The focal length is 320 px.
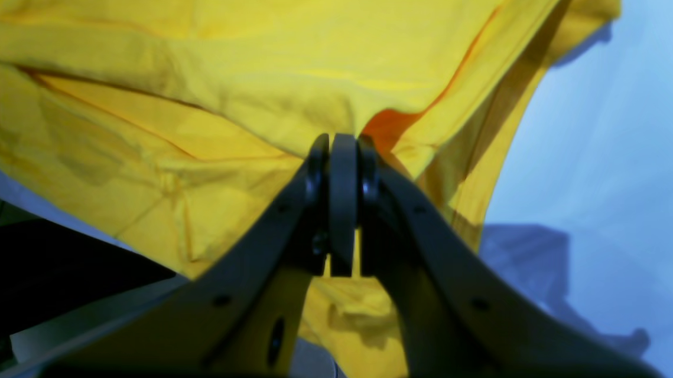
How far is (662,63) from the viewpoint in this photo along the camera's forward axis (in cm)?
14.2

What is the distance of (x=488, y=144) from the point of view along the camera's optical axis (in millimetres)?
178

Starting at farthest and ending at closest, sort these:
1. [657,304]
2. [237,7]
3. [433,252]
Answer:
[237,7], [657,304], [433,252]

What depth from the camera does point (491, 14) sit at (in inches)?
6.22

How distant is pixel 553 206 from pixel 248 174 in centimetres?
19.0

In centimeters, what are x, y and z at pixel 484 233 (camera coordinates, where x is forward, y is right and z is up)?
(18.8, 8.7, -2.7)

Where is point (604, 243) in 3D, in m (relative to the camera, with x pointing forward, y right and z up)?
(0.164, 0.141, -0.029)

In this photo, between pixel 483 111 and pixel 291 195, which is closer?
pixel 291 195

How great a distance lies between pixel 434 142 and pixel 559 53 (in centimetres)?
7.8

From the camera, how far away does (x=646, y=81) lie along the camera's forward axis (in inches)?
5.72

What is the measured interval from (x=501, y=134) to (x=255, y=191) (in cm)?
16.2

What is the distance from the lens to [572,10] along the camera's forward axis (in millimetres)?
151

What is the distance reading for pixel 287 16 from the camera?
8.32 inches

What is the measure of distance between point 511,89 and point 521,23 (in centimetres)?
3.2

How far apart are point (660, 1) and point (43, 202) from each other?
0.55 m

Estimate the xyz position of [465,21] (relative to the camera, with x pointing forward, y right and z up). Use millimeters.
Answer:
(160, 65, 85)

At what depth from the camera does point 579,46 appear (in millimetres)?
154

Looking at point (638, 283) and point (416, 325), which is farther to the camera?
point (638, 283)

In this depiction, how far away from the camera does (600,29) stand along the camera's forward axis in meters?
0.15

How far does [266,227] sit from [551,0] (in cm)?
17.0

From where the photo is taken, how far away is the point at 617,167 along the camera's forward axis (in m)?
0.16

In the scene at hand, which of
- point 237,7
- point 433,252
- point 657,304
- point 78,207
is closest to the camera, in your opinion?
point 433,252

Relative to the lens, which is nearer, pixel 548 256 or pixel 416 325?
pixel 416 325
